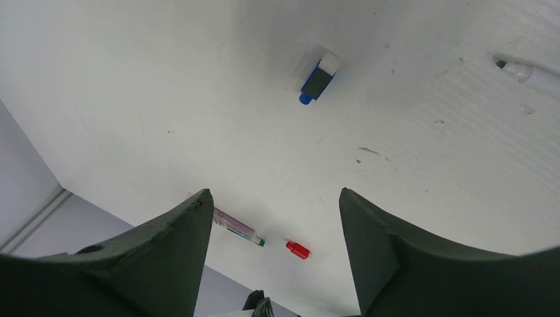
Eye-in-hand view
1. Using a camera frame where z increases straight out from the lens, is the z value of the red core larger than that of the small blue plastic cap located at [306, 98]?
Yes.
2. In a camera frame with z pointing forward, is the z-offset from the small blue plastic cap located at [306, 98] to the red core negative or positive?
Positive.
